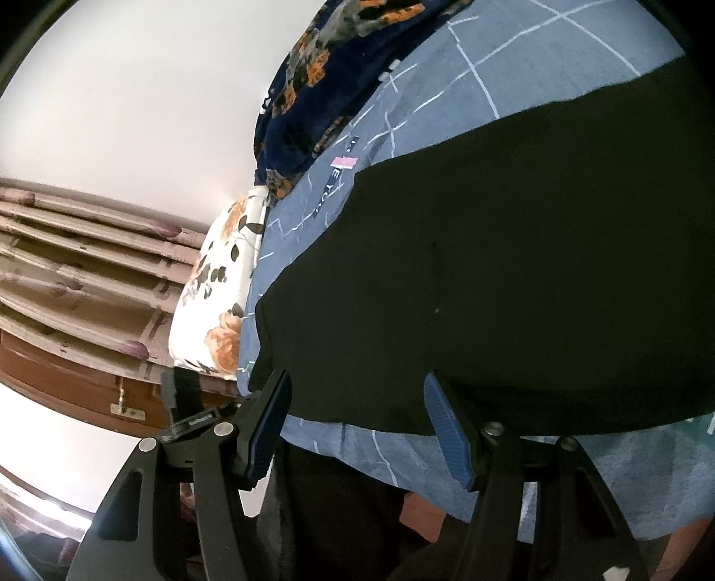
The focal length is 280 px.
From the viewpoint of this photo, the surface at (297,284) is 32.1 centimetres away.
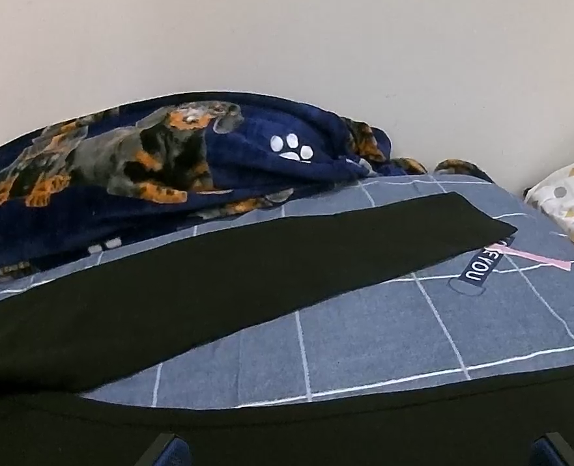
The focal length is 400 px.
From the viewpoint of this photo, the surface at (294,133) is 60.0 centimetres away.
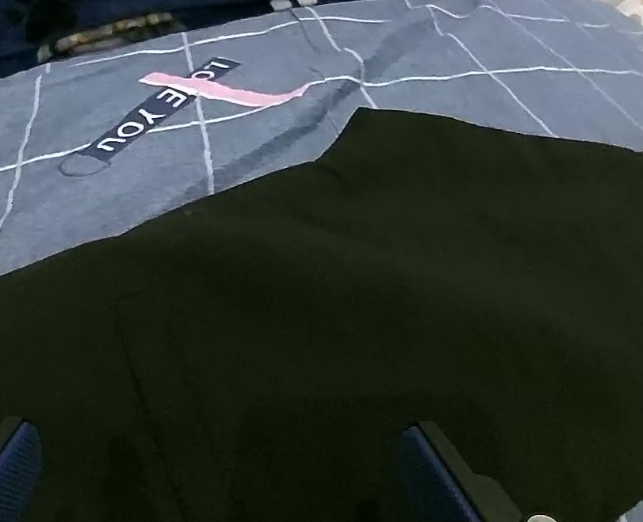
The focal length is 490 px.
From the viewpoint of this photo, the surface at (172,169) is 26.2 centimetres away.
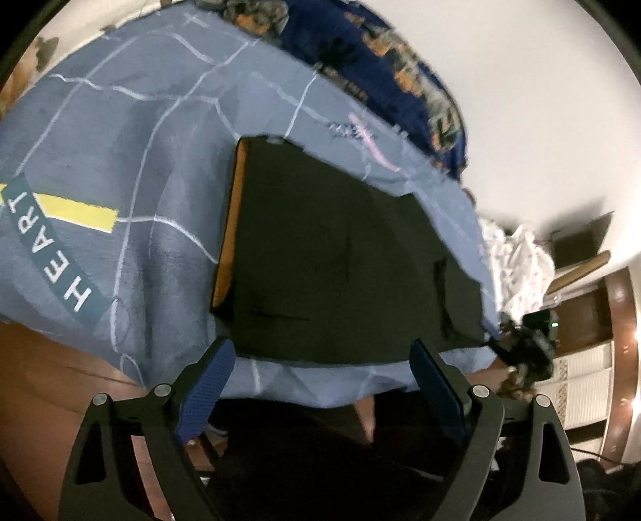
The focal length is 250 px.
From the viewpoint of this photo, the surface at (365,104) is 40.8 centimetres away.
